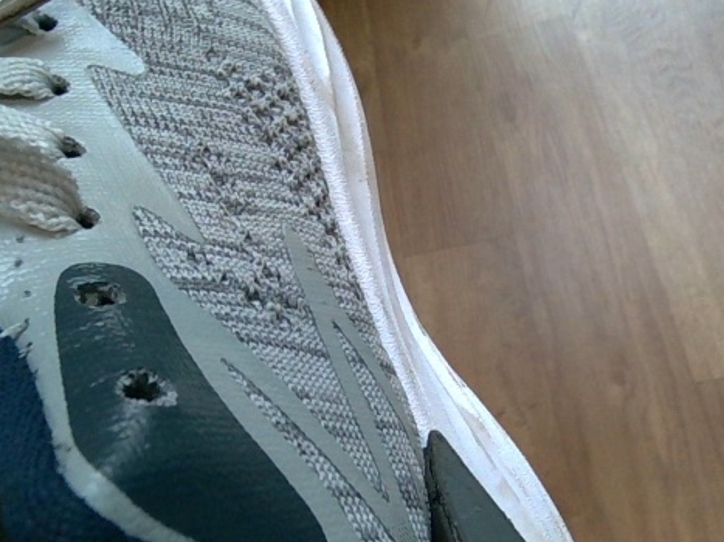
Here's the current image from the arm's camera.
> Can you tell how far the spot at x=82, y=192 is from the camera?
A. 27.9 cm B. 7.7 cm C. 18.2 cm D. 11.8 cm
B
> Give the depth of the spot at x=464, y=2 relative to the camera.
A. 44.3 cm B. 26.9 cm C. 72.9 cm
C
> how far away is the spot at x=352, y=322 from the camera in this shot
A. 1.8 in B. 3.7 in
B
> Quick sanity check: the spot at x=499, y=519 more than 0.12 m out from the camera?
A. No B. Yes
A
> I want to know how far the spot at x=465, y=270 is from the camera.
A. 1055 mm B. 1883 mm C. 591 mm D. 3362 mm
C
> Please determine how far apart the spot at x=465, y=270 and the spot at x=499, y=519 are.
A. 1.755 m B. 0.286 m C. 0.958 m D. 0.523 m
D
